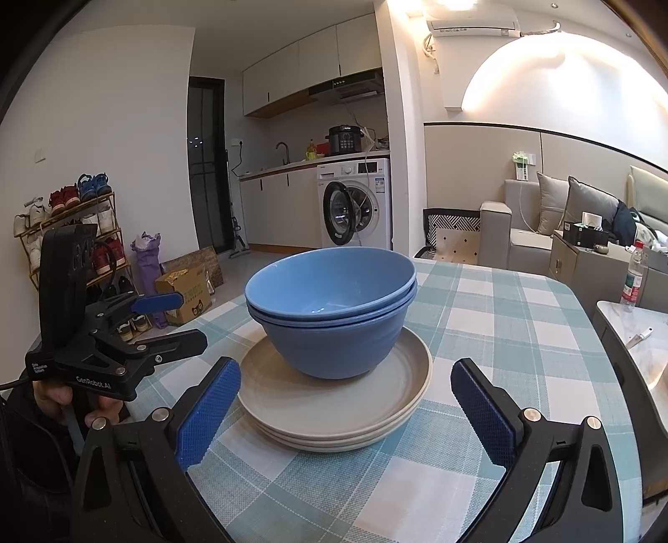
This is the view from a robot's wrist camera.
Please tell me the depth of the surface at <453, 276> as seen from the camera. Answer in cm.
approx. 54.0 centimetres
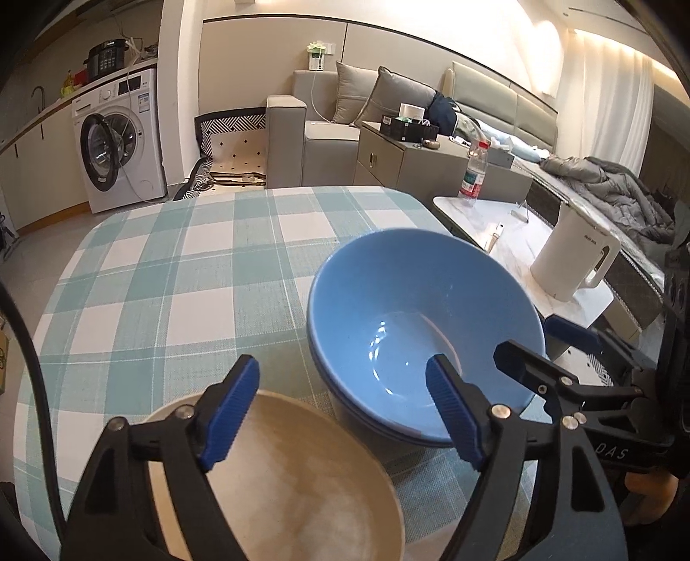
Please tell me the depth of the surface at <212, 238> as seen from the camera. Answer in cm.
approx. 34.9 centimetres
